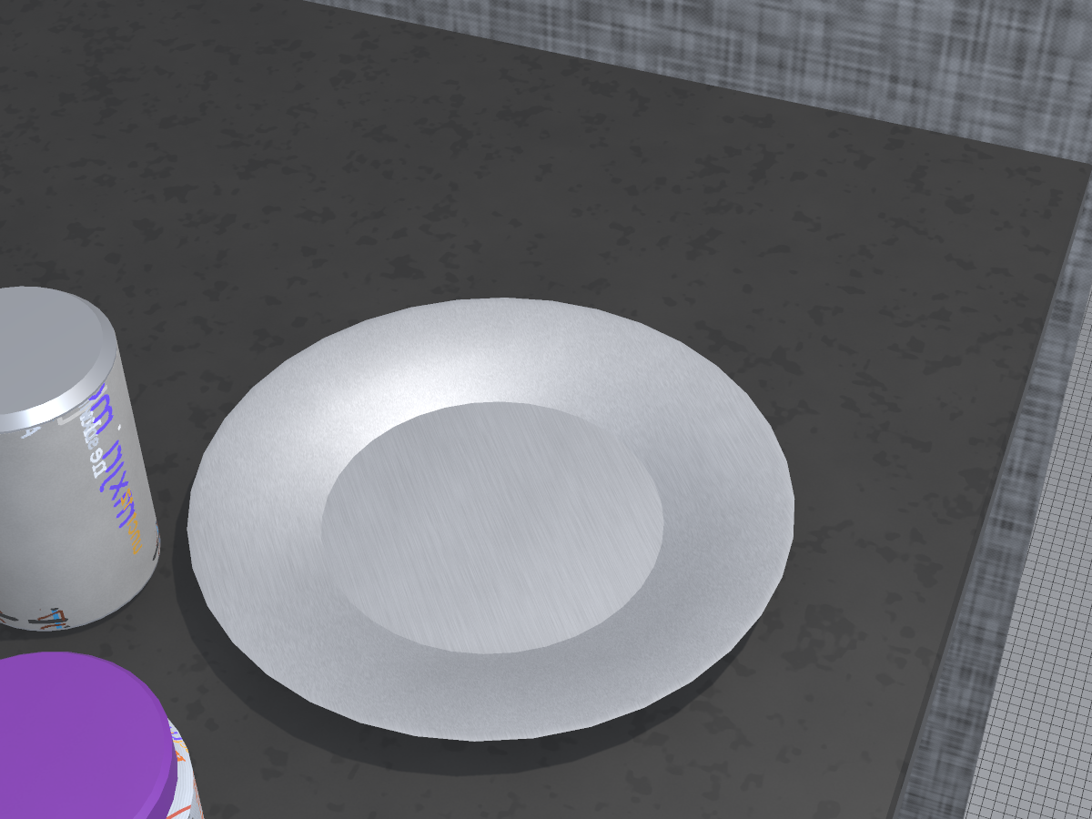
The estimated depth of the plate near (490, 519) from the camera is 749 mm.
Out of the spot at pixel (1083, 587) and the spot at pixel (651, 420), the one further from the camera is the spot at pixel (1083, 587).
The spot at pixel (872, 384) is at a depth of 807 mm.
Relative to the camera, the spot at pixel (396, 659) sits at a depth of 694 mm.
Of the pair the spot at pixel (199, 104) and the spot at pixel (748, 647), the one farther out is the spot at pixel (199, 104).
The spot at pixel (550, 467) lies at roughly 769 mm from the camera.
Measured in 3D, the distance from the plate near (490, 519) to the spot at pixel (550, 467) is 36 mm.
